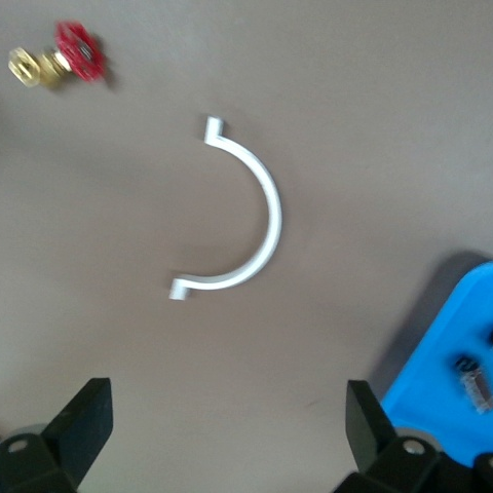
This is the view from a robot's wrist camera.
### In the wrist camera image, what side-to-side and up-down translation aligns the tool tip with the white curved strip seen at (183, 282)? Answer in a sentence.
To center the white curved strip seen at (183, 282) on the tool axis, the gripper moves 2.6 inches left and 0.1 inches up.

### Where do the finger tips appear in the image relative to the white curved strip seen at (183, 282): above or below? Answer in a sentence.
In the image, the finger tips are below the white curved strip seen at (183, 282).

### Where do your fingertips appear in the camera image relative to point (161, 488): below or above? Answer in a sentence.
The fingertips appear above point (161, 488) in the camera image.

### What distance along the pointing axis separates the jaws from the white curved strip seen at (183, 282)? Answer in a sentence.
The remaining forward travel before the fingers are even with the white curved strip seen at (183, 282) is 10.7 inches.

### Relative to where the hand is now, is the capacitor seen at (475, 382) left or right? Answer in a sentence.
To grasp the capacitor seen at (475, 382), the jaws have to slide right.

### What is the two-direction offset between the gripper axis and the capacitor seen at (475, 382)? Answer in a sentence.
To line the gripper up with the capacitor seen at (475, 382) in its own frame, it should move 10.2 inches right and 4.3 inches down.

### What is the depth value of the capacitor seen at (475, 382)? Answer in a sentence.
The capacitor seen at (475, 382) appears at a camera distance of 17.5 inches.

